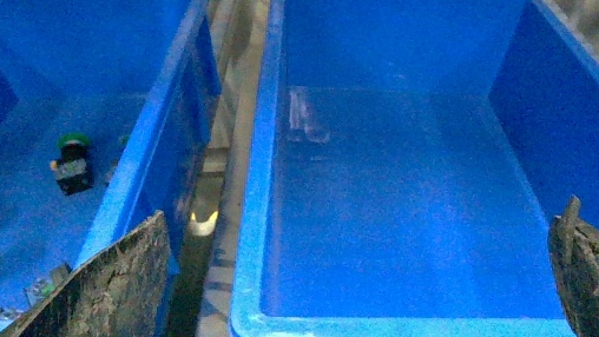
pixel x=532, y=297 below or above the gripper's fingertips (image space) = below
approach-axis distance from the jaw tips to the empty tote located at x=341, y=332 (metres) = 0.083
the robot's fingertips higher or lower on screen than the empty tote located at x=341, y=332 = higher
